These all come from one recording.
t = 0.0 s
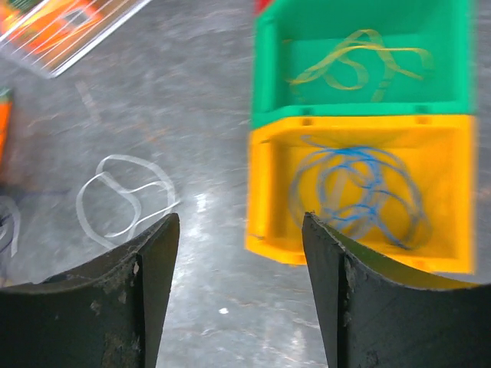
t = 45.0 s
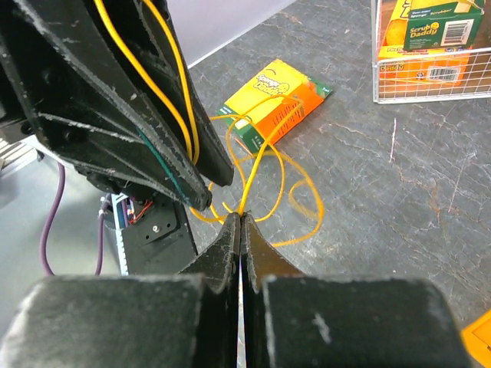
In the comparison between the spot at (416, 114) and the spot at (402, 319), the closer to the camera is the spot at (402, 319).
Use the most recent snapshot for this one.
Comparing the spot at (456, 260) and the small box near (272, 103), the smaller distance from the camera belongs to the spot at (456, 260).
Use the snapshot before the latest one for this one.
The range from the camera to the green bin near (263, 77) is 29.3cm.
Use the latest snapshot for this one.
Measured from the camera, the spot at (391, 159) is 38.7cm away.
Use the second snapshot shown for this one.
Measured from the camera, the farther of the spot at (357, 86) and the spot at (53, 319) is the spot at (357, 86).
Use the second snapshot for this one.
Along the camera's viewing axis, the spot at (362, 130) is 42.0cm out.
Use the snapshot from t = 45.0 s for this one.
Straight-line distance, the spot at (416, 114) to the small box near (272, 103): 19.5cm.
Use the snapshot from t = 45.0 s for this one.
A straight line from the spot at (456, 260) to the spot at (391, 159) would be 13.9cm long.
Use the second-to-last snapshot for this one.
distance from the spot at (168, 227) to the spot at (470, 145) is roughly 22.6cm
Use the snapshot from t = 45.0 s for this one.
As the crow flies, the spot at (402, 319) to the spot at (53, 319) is 3.7cm.
